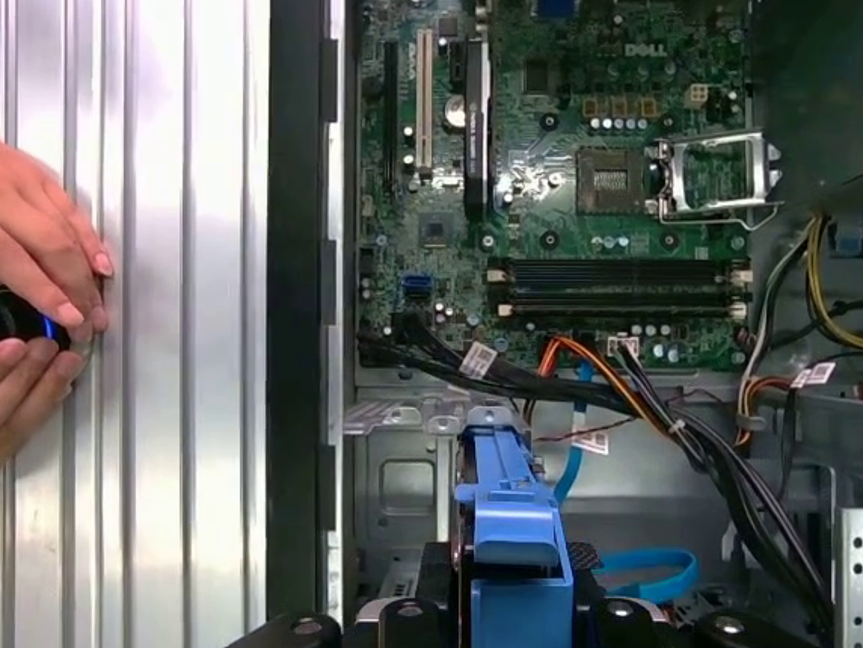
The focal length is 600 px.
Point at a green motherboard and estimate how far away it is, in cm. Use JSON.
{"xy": [614, 76], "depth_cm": 37.7}
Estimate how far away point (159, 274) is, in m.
0.395
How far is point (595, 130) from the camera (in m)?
0.377
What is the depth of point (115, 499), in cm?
39.2
